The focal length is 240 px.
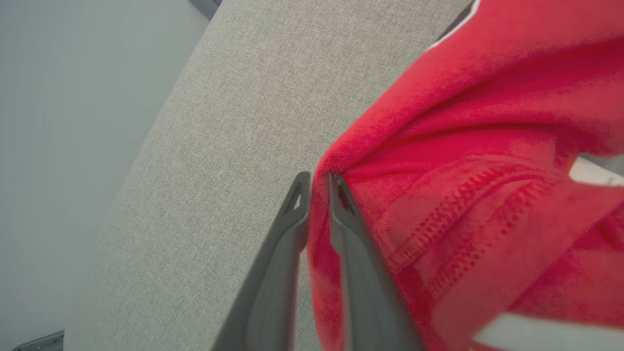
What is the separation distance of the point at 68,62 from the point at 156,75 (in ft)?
0.527

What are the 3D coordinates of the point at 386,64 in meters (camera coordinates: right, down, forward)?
(0.056, -0.077, 0.177)

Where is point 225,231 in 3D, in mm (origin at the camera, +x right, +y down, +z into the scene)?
(-72, 54, 201)

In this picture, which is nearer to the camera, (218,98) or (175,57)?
(218,98)

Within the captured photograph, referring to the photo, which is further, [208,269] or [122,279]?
[122,279]

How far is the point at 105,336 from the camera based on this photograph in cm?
24.3

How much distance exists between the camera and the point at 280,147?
0.196 metres

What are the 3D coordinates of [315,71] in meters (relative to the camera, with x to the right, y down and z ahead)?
(0.004, -0.079, 0.197)

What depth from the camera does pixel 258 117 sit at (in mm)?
210

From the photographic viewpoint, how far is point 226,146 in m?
0.218

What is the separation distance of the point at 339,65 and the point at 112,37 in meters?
0.514

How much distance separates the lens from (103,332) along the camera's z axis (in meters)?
0.246

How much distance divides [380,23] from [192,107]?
0.197 m

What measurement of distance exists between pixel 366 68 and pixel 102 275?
1.153 ft

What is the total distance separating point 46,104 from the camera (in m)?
0.410

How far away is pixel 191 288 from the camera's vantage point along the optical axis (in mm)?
206

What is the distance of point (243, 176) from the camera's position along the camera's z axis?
0.671 ft

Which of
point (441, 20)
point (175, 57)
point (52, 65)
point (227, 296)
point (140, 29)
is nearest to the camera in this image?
point (441, 20)

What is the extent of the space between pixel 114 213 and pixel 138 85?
15.05 inches

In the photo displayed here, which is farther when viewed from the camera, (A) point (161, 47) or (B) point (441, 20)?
(A) point (161, 47)

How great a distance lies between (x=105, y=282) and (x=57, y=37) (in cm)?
42.7

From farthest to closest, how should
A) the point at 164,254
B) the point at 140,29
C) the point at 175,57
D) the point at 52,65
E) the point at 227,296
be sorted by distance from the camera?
the point at 175,57
the point at 140,29
the point at 52,65
the point at 164,254
the point at 227,296

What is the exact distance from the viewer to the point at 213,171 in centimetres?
21.8
